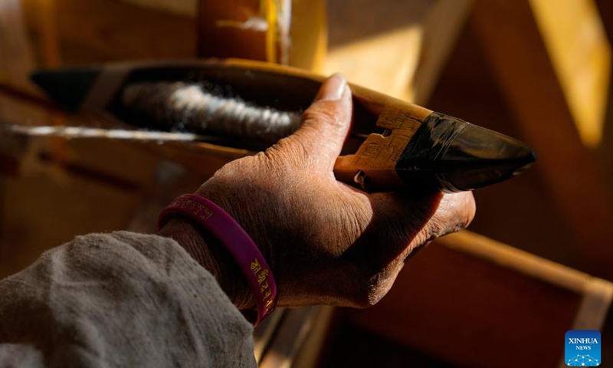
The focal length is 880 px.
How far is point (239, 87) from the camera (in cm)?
60.3
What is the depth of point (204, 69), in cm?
61.4
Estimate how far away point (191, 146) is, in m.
0.577
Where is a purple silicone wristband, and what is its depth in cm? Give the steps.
Position in the image: (231, 243)
Endpoints: (182, 195), (276, 304)
Apparent span = √((276 − 182)² + (304 − 195)²) = 144 px
Physical span ≈ 6.9 cm
Depth = focal length × physical span / apparent span = 880 × 6.9 / 144 = 42.2 cm
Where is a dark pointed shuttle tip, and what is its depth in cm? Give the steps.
Position in the image: (483, 159)
Endpoints: (442, 165), (533, 151)
Apparent span = √((533 − 442)² + (165 − 151)²) = 92 px
Physical span ≈ 4.2 cm
Depth = focal length × physical span / apparent span = 880 × 4.2 / 92 = 40.2 cm
